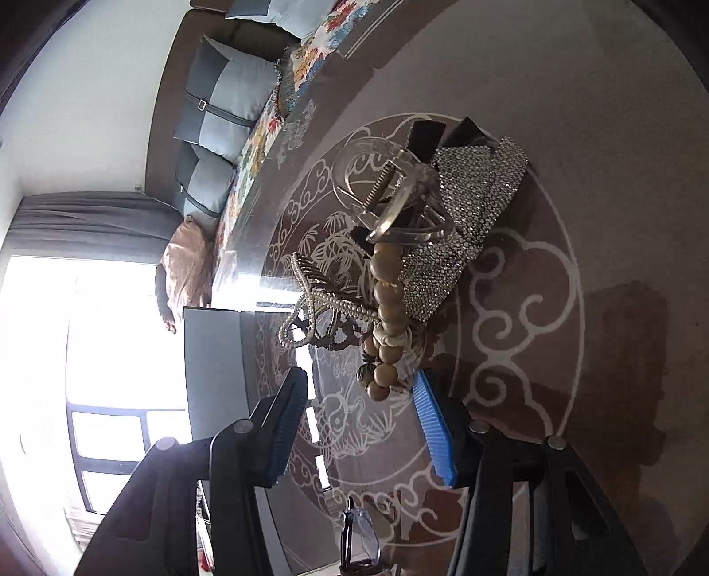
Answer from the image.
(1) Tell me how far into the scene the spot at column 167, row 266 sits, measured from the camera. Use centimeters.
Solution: 136.2 cm
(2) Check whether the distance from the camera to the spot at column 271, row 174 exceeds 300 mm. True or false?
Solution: true
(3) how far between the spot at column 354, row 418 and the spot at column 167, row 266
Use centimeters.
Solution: 169.6 cm
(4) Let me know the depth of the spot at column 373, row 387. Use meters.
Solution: 0.132 m
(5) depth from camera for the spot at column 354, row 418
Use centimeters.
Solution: 17.4 cm
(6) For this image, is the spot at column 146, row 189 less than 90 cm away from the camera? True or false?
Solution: false
